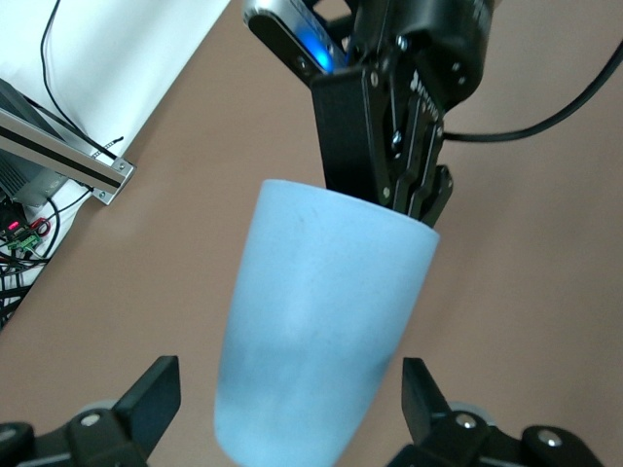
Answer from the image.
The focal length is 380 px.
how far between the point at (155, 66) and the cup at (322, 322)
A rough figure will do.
0.69 meters

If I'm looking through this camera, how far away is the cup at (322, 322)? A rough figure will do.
0.16 meters

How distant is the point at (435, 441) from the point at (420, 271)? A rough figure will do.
0.09 meters

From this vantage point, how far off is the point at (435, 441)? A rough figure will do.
0.09 meters

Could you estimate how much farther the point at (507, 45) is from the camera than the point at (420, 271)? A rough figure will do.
0.42 meters

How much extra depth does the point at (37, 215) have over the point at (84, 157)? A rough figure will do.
0.12 meters

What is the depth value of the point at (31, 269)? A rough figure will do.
0.65 meters

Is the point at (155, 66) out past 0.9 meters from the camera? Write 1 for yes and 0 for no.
0

